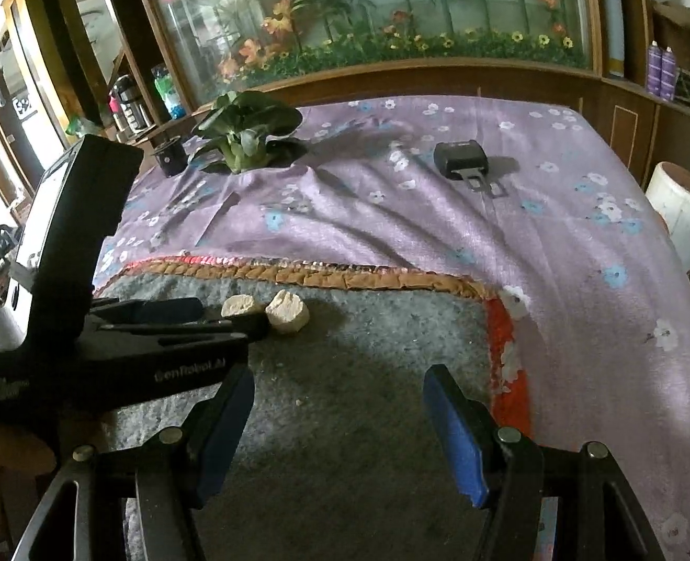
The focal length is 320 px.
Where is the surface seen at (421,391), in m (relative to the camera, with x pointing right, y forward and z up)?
(0.039, 0.154, -0.056)

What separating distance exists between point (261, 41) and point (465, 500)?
1485mm

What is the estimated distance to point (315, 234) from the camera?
269mm

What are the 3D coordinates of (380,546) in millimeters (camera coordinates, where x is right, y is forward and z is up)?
(16, 105, -115)

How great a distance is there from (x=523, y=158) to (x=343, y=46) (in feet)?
3.590

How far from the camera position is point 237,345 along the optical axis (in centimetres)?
13.3

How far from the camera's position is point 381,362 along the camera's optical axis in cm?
17.2

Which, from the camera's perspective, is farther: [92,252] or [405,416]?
[405,416]

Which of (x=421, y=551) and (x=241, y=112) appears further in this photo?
(x=241, y=112)

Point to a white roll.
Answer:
(679, 209)

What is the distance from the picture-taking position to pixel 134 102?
53.67 inches

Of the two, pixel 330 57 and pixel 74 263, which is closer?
pixel 74 263

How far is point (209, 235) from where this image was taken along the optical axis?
31.9 cm

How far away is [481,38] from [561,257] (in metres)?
1.159

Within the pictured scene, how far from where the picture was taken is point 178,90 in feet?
3.955

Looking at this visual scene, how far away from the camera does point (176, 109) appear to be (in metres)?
1.275

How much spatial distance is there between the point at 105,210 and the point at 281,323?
12.5 cm

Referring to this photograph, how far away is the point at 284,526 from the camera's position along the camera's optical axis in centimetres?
11.8
